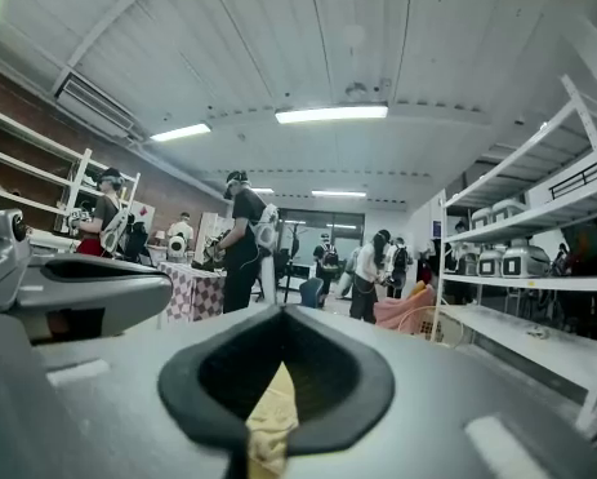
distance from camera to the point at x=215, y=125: 94.7 in
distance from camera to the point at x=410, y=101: 67.9 in
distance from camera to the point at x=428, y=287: 87.0 in
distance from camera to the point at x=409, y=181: 146.2 in
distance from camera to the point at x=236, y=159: 147.3 in
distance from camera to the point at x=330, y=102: 77.7 in
